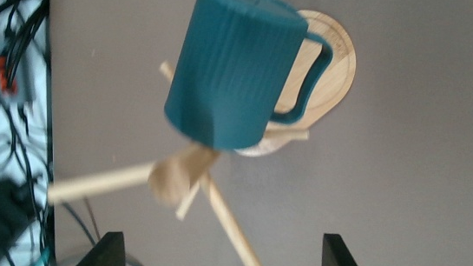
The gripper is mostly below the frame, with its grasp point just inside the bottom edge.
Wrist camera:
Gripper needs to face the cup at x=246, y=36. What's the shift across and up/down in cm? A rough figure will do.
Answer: right 1, up 11
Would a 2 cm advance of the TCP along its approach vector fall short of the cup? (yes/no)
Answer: Yes.
